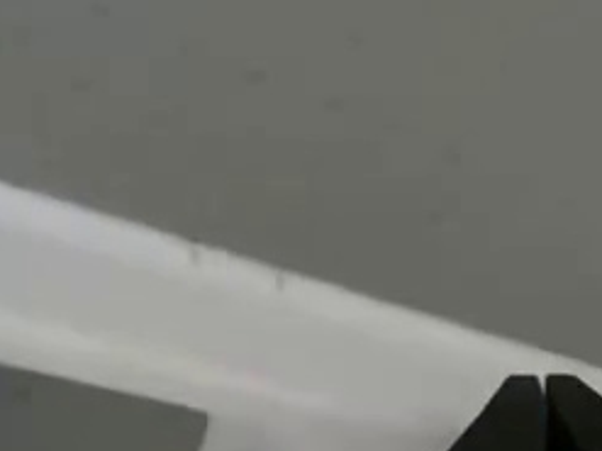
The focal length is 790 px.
How far is point (188, 181) from where the picture was taken?
(A) 3.5 cm
(B) 6.7 cm
(C) 1.8 cm
(D) 12.9 cm
Answer:
D
how far away is point (483, 254) from the camera in this shot
(A) 8.3 cm
(B) 38.3 cm
(C) 13.8 cm
(D) 23.0 cm
Answer:
C
How much larger is the depth of point (137, 237) than that of point (534, 440)?
(A) 4.9 cm
(B) 2.4 cm
(C) 3.4 cm
(D) 1.6 cm
Answer:
A
Between point (534, 440) and point (483, 254), how far is it?
(A) 6.4 cm
(B) 4.6 cm
Answer:
A
